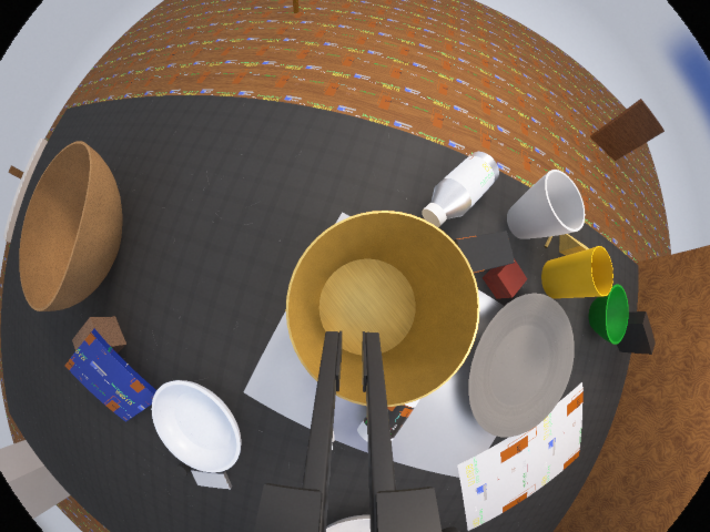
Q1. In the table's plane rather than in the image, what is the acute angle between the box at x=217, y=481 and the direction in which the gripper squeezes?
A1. 11 degrees.

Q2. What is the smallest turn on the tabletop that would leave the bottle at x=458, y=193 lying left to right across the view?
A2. 43 degrees.

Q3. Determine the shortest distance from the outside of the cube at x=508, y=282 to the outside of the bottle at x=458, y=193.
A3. 0.087 meters.

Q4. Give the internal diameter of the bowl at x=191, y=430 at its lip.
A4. 0.130 meters.

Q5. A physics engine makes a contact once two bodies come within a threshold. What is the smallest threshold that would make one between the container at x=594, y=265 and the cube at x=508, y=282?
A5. 0.070 meters.

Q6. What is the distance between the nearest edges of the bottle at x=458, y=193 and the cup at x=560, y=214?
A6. 0.045 meters.

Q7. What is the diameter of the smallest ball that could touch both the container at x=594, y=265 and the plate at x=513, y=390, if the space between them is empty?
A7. 0.011 meters.

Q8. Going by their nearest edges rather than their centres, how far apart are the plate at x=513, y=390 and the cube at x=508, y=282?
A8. 0.008 meters.

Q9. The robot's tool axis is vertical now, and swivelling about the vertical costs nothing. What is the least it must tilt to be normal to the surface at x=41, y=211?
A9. 82 degrees.

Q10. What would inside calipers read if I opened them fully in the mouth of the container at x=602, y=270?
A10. 0.068 meters.

